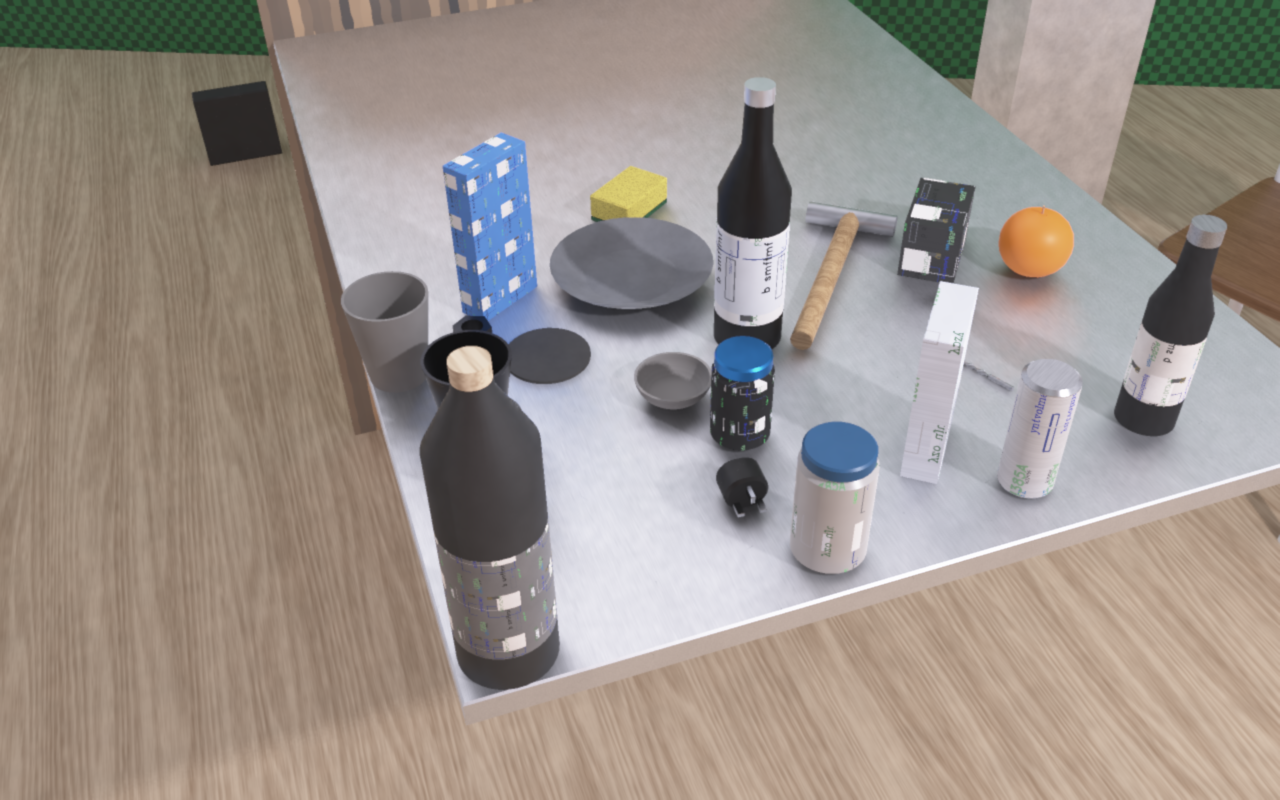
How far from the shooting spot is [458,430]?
2.751 ft

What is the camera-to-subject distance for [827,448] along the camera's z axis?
3.353 ft

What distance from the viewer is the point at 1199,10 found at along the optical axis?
355.6 cm

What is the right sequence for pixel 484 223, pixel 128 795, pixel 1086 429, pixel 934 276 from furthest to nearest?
1. pixel 128 795
2. pixel 934 276
3. pixel 484 223
4. pixel 1086 429

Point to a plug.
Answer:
[742,484]

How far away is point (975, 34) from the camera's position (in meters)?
3.67

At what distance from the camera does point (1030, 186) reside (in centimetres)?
159.4

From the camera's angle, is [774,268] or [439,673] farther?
[439,673]

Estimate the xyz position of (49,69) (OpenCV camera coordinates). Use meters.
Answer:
(-1.913, -1.071, 3.926)

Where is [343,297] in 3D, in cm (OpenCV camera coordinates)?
(-30.5, -10.5, 124.5)

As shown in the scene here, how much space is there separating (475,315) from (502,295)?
0.04m

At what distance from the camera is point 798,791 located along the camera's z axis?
6.190 feet

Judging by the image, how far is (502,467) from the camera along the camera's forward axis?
2.779 ft

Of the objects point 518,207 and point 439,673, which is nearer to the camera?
point 518,207

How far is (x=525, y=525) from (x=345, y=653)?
1.34 m

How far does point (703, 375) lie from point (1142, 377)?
434mm

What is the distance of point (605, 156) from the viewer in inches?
65.86

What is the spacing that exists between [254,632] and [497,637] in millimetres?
1340
